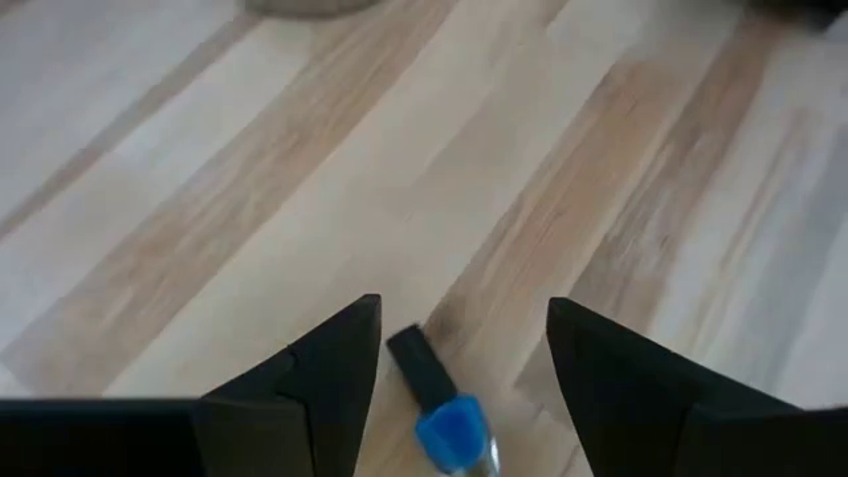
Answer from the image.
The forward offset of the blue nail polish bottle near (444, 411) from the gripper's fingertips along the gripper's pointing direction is 1.3 inches.
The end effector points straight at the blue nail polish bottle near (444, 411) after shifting 0.1 inches to the left and 2.4 inches down.
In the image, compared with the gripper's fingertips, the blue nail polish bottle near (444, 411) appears lower.
